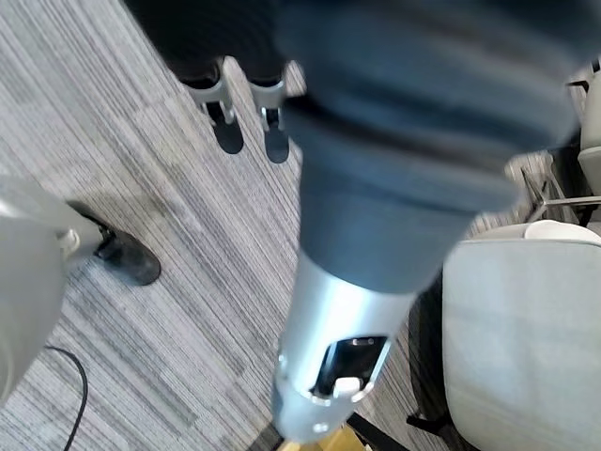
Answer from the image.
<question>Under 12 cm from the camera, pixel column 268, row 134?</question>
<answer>No.</answer>
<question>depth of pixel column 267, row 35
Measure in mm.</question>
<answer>86</answer>
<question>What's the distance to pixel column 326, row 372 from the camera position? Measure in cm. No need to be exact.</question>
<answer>10</answer>
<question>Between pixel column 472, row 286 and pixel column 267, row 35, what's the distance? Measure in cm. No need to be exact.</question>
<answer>84</answer>
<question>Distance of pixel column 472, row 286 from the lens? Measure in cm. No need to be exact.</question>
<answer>78</answer>
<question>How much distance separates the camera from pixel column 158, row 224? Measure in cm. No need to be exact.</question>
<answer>57</answer>
